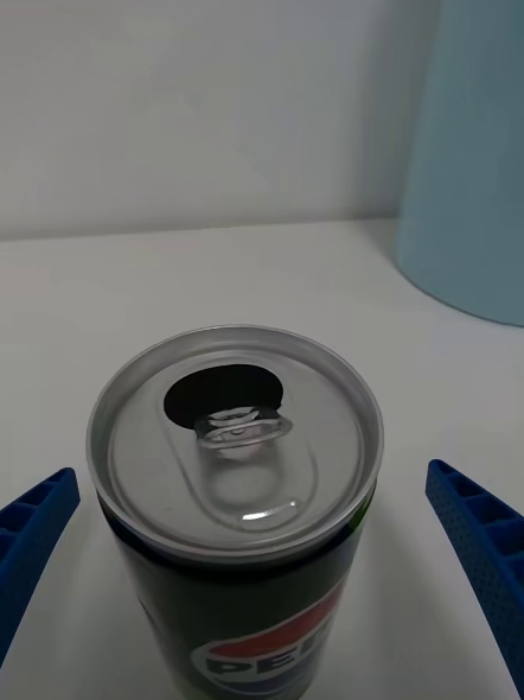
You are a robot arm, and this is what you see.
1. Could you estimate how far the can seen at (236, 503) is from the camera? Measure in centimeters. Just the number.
7.3
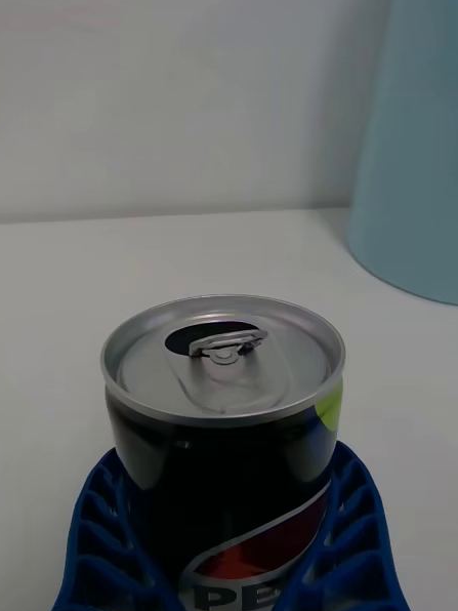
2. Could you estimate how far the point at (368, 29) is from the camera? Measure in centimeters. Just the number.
30.1
